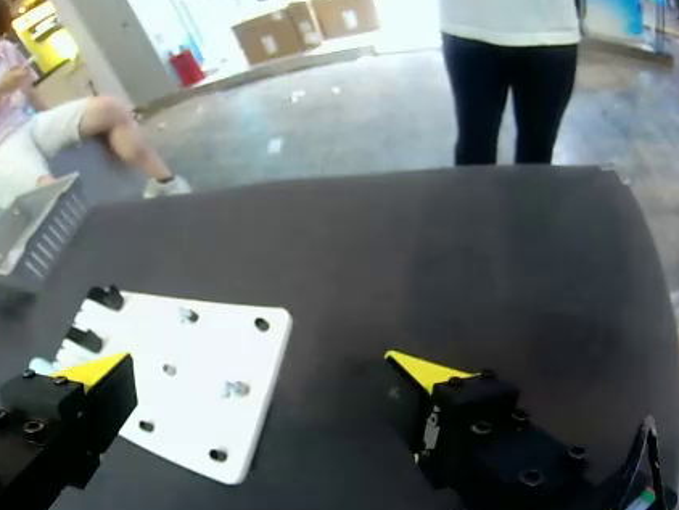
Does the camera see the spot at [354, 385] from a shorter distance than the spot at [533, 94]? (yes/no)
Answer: yes
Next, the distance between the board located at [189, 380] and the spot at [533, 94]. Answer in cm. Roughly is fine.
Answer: about 83 cm
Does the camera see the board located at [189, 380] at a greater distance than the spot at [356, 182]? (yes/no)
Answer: no
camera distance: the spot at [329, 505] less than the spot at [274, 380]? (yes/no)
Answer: yes
